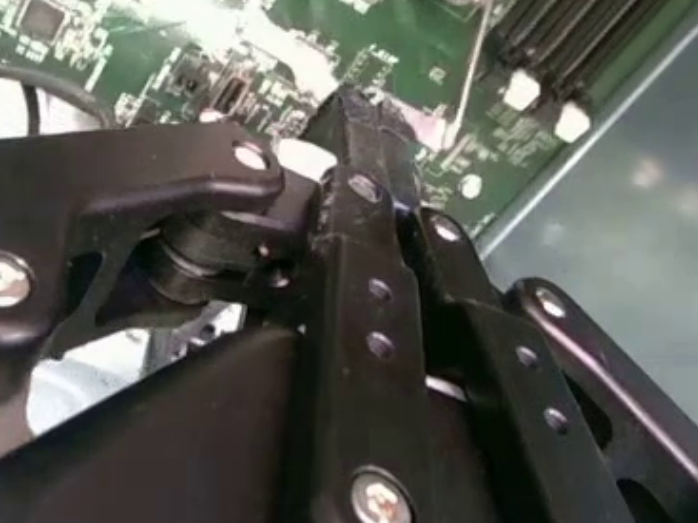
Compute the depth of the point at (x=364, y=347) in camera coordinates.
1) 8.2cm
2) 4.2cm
1) 8.2cm

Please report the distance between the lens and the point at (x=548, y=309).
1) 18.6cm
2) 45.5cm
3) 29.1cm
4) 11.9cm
4) 11.9cm

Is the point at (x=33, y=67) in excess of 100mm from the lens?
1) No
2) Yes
2) Yes

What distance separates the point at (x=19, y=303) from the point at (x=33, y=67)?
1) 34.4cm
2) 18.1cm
2) 18.1cm

